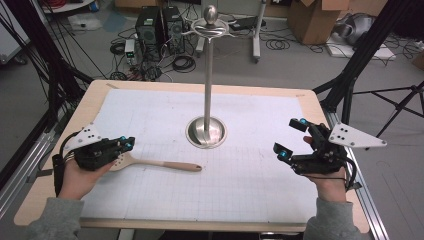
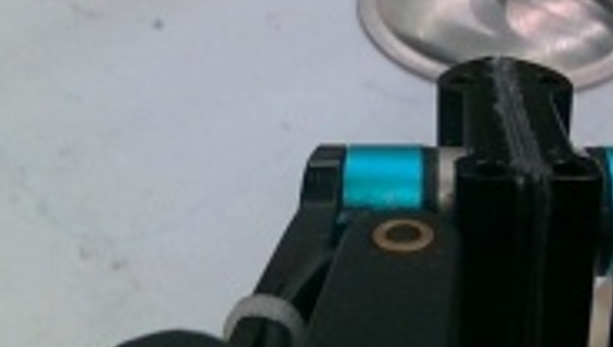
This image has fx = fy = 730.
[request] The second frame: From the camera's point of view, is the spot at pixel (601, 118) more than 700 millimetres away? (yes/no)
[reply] No
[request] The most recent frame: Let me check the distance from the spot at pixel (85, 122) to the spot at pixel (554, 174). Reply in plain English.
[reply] I get 274 millimetres.
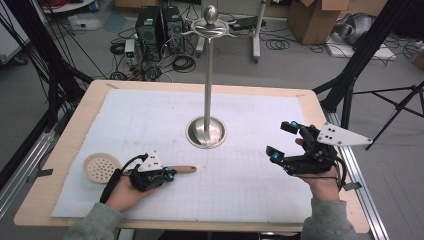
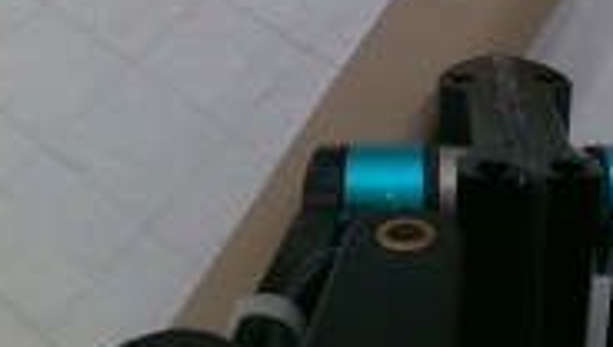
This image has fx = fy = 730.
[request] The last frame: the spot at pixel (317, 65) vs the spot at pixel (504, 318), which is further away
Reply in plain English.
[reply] the spot at pixel (317, 65)
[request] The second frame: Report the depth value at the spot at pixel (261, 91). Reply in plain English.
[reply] Around 323 millimetres.
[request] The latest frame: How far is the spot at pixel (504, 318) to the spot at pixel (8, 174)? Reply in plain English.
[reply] I get 86 millimetres.
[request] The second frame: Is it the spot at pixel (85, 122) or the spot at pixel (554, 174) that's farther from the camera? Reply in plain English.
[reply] The spot at pixel (85, 122) is farther.
